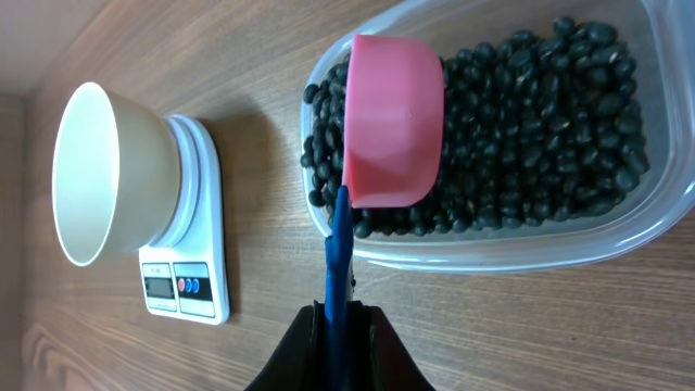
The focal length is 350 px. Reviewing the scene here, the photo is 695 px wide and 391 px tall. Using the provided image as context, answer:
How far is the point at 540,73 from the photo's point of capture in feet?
0.549

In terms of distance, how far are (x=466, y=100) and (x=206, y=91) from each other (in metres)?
0.304

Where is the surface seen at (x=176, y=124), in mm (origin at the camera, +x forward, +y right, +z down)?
(349, -166, -70)

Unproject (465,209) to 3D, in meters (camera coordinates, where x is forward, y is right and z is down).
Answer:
(0.174, 0.060, 0.007)

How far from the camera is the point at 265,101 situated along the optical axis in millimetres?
326

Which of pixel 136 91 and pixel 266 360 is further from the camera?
pixel 136 91

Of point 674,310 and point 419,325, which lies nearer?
point 674,310

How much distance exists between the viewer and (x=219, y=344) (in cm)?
35.8

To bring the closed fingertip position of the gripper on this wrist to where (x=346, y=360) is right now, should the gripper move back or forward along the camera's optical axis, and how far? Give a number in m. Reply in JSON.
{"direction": "back", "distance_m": 0.019}

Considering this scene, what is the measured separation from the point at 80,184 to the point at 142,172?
15.3 centimetres

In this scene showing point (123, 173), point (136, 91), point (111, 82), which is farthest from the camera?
point (111, 82)

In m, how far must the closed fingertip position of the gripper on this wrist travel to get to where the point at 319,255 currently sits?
0.188

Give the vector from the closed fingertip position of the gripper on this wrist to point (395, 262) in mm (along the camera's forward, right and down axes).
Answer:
(68, 24, -4)

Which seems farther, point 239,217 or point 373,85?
point 239,217

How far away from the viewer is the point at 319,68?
0.613 ft

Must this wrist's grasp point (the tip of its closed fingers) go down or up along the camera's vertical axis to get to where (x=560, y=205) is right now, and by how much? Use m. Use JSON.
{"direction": "up", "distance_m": 0.030}

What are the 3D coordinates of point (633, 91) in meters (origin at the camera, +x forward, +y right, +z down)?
(0.143, 0.119, -0.042)

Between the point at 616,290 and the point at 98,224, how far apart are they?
447mm

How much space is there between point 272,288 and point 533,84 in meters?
0.253

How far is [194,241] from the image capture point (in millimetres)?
349

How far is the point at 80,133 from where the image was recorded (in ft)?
1.204

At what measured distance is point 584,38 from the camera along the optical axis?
0.149 meters

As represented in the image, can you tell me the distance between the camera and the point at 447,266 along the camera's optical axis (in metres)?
0.149

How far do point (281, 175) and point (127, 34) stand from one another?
1.322ft

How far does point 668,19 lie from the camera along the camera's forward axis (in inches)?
4.16

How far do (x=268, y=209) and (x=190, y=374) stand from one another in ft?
0.741

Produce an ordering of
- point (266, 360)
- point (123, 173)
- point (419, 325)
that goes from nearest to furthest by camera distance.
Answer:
point (419, 325)
point (123, 173)
point (266, 360)
